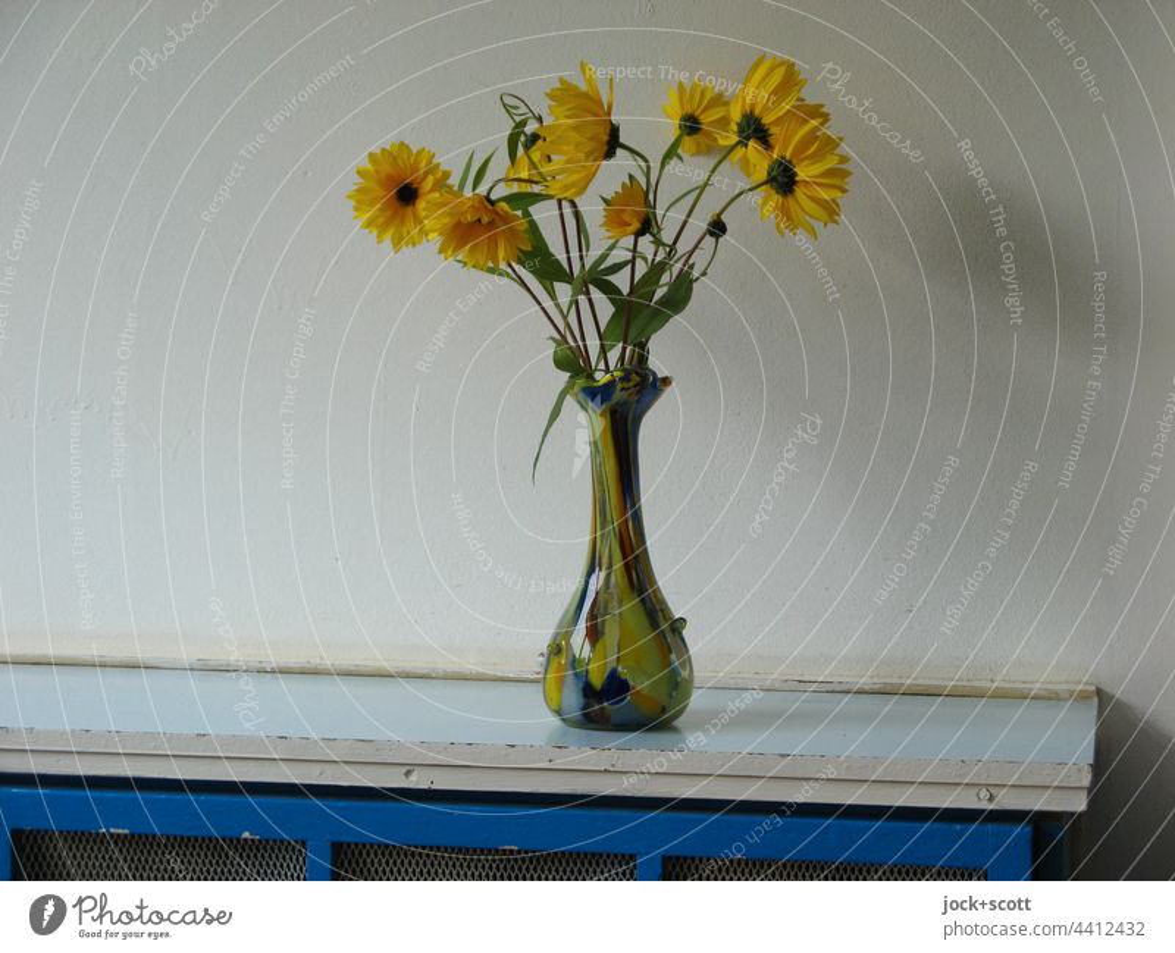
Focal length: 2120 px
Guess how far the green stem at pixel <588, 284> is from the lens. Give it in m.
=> about 1.434 m
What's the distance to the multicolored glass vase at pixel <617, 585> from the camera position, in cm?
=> about 140.7 cm
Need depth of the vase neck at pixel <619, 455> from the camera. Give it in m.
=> about 1.418 m
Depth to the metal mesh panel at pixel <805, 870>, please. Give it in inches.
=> about 53.0 in
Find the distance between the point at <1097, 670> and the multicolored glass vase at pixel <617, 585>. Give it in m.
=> about 0.407 m
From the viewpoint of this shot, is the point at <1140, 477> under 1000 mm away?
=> no
